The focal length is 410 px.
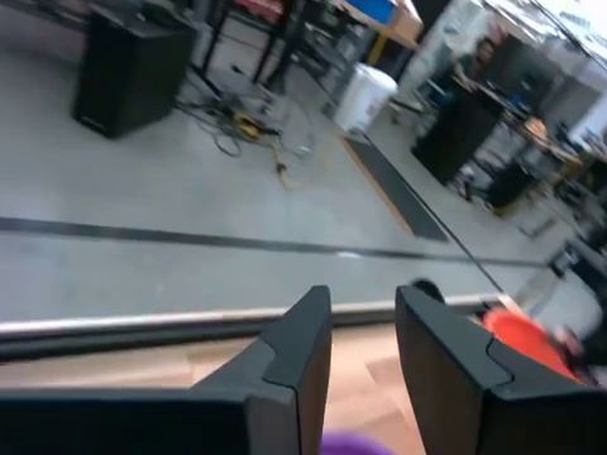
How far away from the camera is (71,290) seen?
1414 millimetres

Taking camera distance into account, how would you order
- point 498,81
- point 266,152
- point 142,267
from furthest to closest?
point 498,81
point 266,152
point 142,267

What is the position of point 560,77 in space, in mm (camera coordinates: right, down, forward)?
(2635, -1535, 4024)

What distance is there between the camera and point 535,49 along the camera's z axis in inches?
153.41

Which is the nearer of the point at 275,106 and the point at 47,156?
the point at 47,156

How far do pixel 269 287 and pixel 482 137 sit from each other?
122.30 inches

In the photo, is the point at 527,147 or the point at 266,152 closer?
the point at 266,152

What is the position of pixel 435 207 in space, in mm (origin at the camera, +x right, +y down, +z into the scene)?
(1196, -176, 3638)

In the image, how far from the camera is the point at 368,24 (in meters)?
3.914

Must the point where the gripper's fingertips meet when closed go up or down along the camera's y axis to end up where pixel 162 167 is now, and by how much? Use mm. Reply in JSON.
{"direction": "up", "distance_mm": 338}

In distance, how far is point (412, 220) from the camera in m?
3.218

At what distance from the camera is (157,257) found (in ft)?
5.611

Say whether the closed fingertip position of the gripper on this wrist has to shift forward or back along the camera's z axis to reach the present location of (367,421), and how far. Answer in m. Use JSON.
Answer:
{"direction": "forward", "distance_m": 0.354}

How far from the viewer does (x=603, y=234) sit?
961 millimetres

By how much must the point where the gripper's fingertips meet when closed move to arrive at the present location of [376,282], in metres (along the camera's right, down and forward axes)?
(0.398, 0.292, 2.193)

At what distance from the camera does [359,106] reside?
4.022 metres

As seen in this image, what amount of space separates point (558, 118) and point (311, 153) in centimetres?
339.7

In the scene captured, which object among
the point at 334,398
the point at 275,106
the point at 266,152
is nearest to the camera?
the point at 334,398

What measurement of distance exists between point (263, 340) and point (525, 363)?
4.4cm

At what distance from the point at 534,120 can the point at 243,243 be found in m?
4.065

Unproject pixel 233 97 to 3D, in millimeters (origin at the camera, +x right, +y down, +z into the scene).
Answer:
(-558, -1041, 3335)

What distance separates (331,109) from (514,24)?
8.529 feet

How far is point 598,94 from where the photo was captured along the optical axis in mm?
4463

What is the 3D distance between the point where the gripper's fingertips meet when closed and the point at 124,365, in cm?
35.3

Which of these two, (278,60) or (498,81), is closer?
(278,60)

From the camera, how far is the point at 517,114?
4.196 meters

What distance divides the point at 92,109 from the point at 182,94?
0.945m
